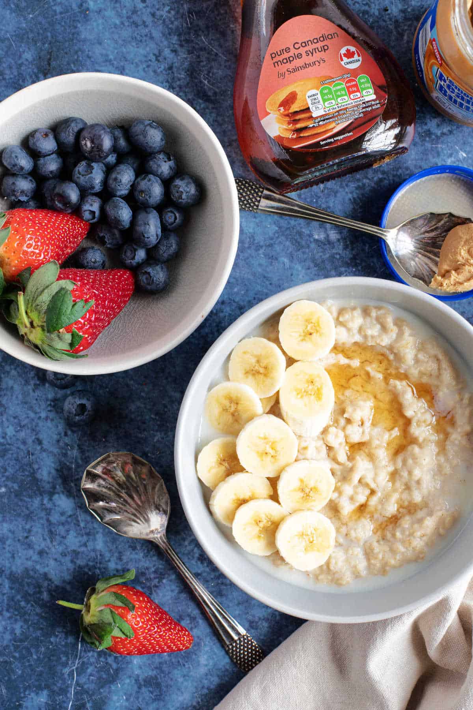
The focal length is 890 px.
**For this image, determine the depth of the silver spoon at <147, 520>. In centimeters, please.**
Depth: 45.1 cm.

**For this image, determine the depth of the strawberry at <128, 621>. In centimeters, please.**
Depth: 43.6 cm.

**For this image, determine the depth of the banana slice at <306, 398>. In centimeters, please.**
Depth: 42.9 cm.

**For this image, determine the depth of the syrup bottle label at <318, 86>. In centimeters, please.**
Depth: 42.9 cm.

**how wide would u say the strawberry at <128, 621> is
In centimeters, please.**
I'd say 4.1 cm.

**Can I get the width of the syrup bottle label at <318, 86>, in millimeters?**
roughly 61 mm

